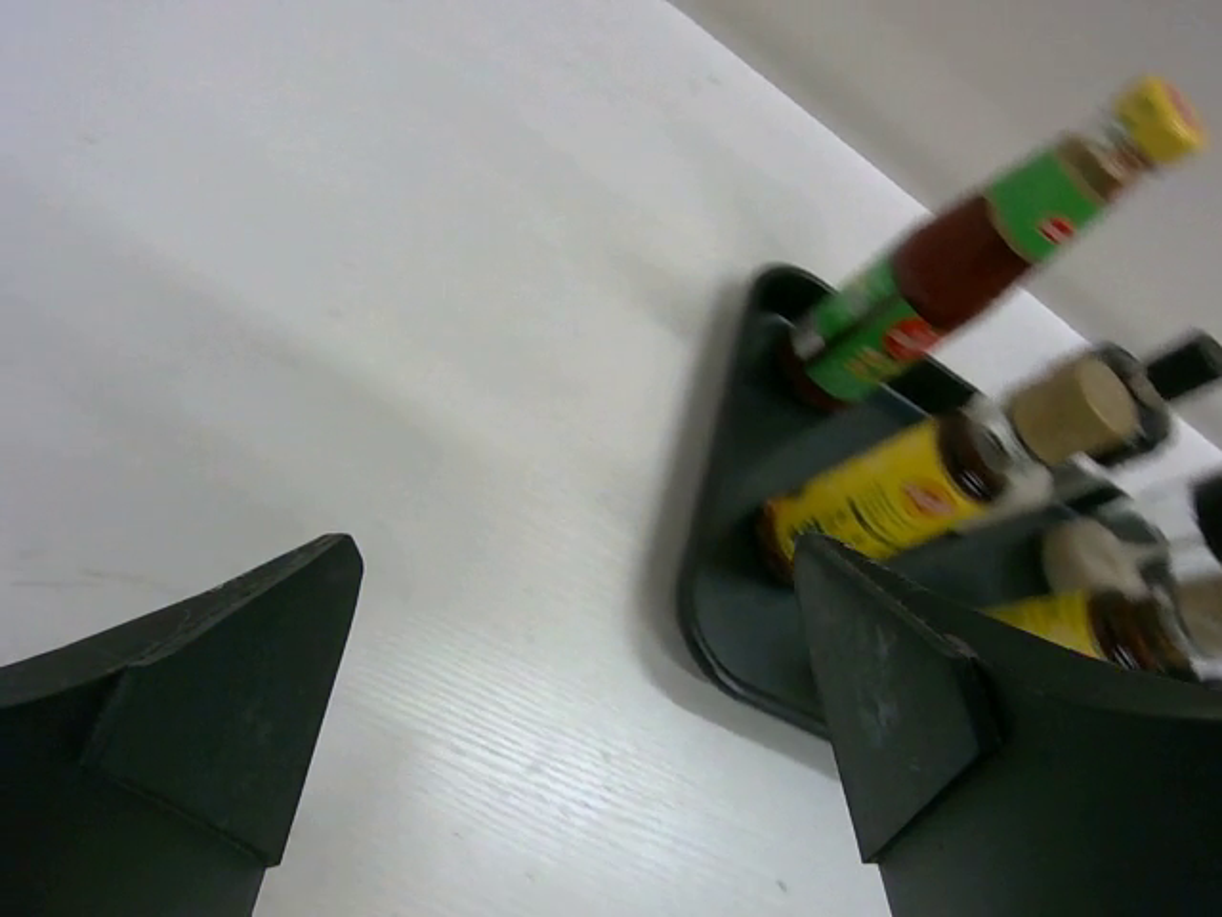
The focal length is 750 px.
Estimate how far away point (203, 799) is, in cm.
9.3
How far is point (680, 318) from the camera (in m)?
0.38
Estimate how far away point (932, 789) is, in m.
0.09
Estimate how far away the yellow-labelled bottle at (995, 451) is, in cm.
27.8
